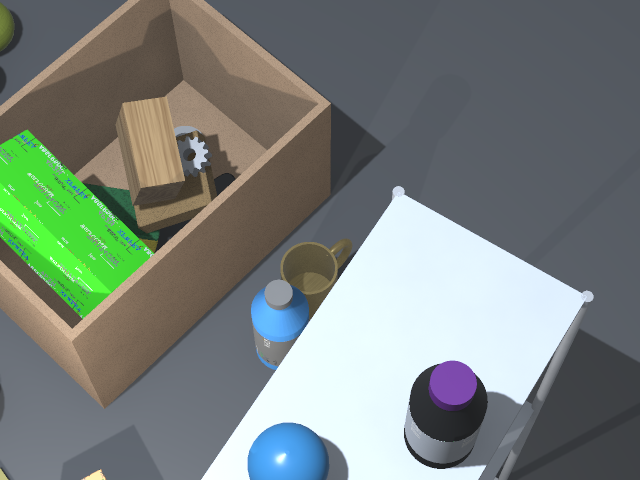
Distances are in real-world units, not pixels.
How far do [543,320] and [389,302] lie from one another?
0.115 m

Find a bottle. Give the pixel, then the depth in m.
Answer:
(444,414), 0.866 m

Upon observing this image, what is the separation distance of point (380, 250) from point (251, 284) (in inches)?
23.60

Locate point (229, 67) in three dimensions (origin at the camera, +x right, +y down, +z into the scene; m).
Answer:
(-0.107, -0.203, 1.573)

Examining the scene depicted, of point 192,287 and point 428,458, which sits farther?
point 192,287

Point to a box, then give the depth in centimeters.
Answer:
(63, 226), 138.1 centimeters

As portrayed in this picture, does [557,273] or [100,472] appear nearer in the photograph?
[100,472]

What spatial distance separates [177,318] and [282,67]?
0.310 m

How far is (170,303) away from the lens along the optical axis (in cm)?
147.9

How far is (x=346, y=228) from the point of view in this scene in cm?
163.4

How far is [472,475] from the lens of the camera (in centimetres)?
94.5

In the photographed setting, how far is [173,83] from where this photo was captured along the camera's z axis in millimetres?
1707

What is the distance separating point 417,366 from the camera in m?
0.980

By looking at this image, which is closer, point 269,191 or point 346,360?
point 346,360

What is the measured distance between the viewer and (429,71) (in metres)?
1.729

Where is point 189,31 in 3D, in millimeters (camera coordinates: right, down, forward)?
(-155, -248, 1585)

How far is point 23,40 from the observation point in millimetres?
1751

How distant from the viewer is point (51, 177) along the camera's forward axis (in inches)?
55.55

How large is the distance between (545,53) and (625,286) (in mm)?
338
